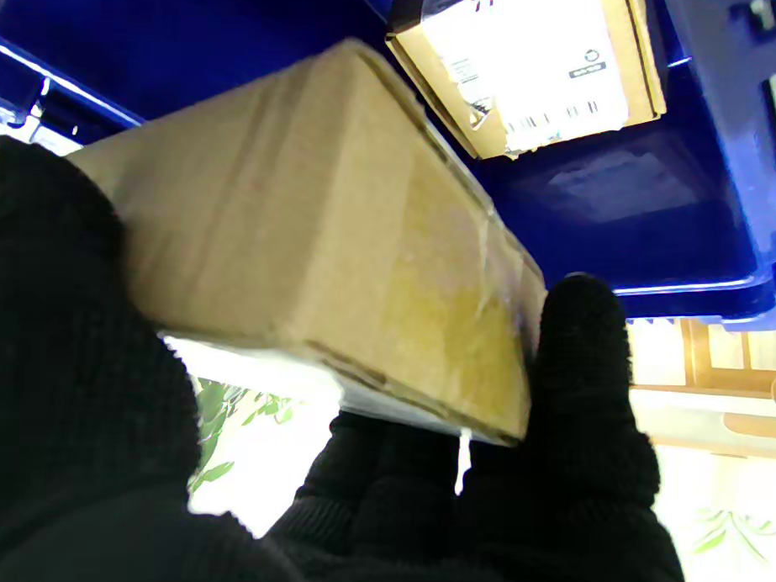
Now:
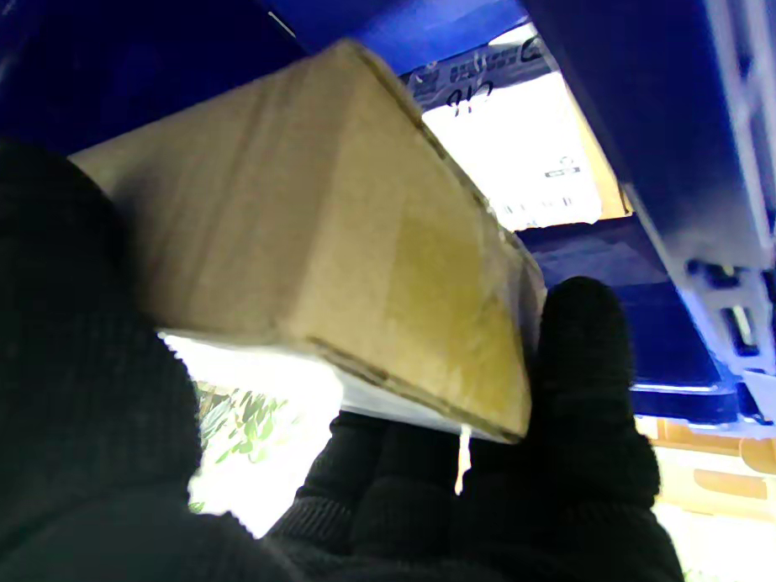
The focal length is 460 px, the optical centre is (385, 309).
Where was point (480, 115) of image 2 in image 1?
[501, 9]
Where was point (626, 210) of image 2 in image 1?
[654, 112]
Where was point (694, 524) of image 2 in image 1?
[724, 467]
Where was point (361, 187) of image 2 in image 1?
moved
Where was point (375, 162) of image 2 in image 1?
moved
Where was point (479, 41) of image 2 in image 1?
out of view
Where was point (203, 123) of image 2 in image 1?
on the gripper
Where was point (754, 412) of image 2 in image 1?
out of view
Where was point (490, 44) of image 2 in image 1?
out of view
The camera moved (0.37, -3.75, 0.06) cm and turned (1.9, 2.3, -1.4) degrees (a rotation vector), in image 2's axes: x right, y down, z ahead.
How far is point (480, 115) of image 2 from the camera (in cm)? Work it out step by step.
Match in image 1: (501, 9)
Lens distortion: small
With the camera's turn undone = (501, 9) rotated by (-1.9, -2.3, 1.4) degrees = (486, 36)
Shift in y = 36 - 115 = -79 px
Pixels from centre = 36 - 309 = -273 px
Depth = (focal length · move down - pixels from centre · move ahead) / shift = (460 · (-3.75) - (-273) · 0.06) / (-79) = (-1725 - (-16.38)) / (-79) = -1708.62 / (-79) = 21.6 cm
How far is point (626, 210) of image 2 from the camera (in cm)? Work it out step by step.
Match in image 1: (654, 112)
Lens distortion: small
With the camera's turn undone = (654, 112) rotated by (-1.9, -2.3, 1.4) degrees = (631, 140)
Shift in y = 140 - 210 = -70 px
Pixels from centre = 140 - 309 = -169 px
Depth = (focal length · move down - pixels from centre · move ahead) / shift = (460 · (-3.75) - (-169) · 0.06) / (-70) = (-1725 - (-10.14)) / (-70) = -1714.86 / (-70) = 24.5 cm
